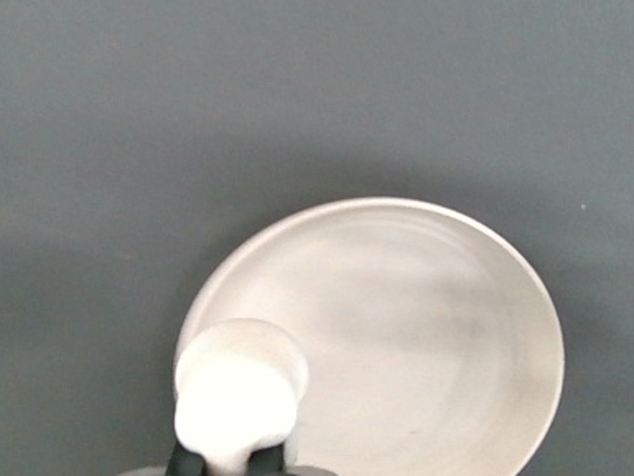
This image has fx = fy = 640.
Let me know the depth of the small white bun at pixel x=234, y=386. That's 13.9 centimeters.
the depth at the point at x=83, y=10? About 28.7 centimeters from the camera.
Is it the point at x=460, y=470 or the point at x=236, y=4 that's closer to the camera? I'd say the point at x=236, y=4.
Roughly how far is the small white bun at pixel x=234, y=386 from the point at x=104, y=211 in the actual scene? About 20.4 centimeters apart.
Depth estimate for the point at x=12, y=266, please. I'd say 32.2 centimeters.
